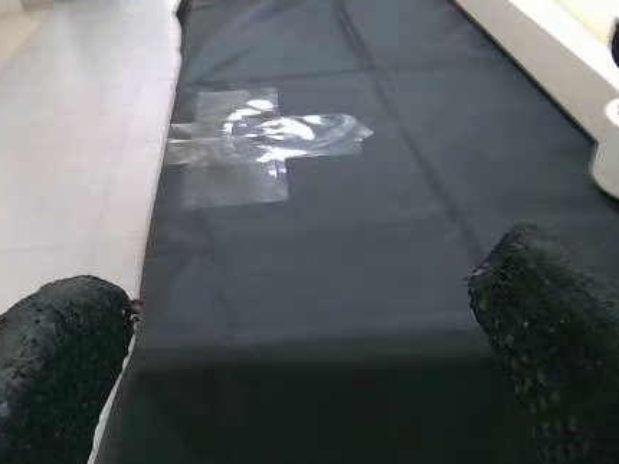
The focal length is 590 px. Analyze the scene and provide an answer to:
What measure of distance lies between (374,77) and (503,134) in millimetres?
116

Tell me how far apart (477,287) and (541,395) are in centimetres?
2.5

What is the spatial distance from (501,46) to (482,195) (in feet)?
0.74

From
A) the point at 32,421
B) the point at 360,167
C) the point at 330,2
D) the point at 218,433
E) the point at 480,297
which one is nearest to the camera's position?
the point at 32,421

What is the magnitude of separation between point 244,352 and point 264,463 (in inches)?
2.04

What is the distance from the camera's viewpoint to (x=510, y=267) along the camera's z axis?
96mm

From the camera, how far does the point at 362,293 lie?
0.25m

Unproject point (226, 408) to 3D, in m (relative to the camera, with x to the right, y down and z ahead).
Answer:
(-0.033, 0.071, 0.234)

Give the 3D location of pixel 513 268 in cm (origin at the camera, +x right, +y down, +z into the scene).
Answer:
(3.2, 0.6, 9.5)

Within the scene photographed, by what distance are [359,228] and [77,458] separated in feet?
0.73

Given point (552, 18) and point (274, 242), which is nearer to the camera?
point (274, 242)

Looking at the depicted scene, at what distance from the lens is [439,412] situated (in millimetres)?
239

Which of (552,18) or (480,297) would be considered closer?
(480,297)

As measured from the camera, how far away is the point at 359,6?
0.58m

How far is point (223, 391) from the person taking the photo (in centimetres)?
23.2

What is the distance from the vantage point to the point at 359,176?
0.33 meters

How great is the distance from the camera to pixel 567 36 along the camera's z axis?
1.302ft

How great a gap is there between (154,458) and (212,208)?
0.414 feet

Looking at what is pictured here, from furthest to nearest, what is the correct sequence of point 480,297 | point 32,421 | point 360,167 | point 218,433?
point 360,167 → point 218,433 → point 480,297 → point 32,421

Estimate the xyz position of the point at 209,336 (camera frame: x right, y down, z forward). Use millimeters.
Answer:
(-40, 42, 235)

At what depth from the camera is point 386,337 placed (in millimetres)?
236

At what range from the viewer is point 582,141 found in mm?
353
